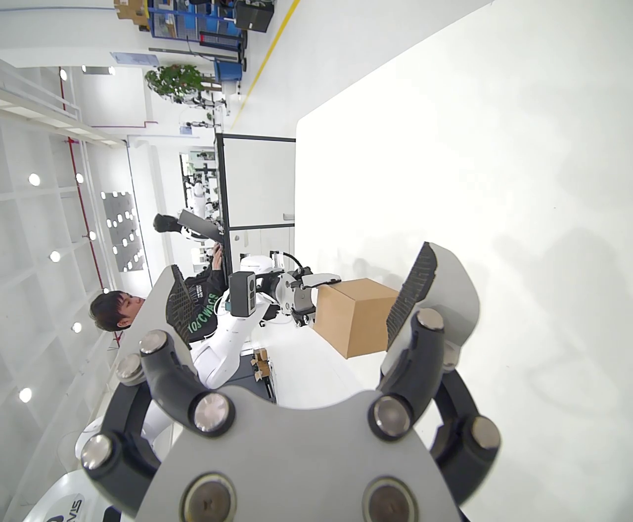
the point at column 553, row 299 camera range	0.6 feet
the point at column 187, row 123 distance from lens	17.5 feet
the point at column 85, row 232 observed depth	17.3 feet
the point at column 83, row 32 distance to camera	10.5 feet
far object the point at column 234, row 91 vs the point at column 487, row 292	the point at column 234, row 91
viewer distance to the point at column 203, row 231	3.5 feet
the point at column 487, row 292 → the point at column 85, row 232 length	23.8 feet
